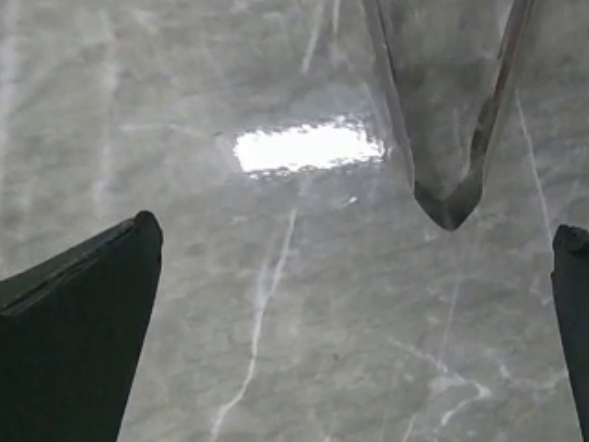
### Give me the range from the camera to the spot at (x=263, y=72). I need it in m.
0.241 m, roughly.

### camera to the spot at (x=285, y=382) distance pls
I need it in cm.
Its depth is about 29.0 cm.

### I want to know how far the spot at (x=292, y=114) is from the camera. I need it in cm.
I'd estimate 24.5 cm.

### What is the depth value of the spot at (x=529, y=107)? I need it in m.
0.231 m from the camera.

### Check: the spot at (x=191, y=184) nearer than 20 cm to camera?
no

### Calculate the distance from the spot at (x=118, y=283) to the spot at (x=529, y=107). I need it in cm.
15.4 cm

